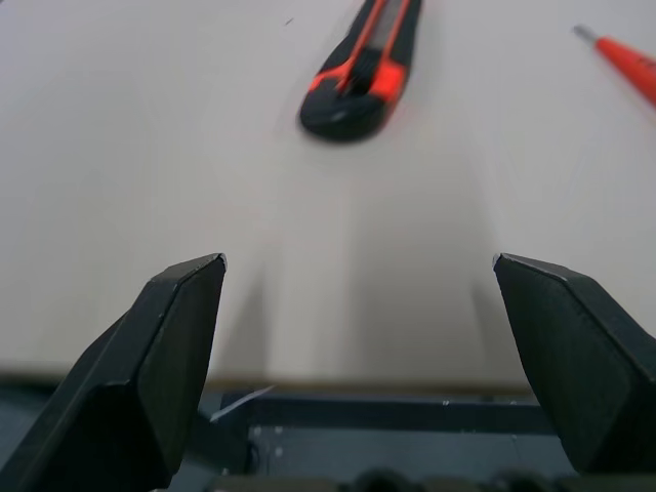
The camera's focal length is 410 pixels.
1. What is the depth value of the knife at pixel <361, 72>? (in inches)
6.6 inches.
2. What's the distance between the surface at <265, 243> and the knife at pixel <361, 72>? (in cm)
8.4 centimetres.
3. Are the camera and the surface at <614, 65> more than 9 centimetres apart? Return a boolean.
True
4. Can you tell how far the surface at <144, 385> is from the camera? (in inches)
2.3 inches.
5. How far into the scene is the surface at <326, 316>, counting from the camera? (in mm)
126 millimetres.
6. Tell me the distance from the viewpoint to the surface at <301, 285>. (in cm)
13.2 centimetres.
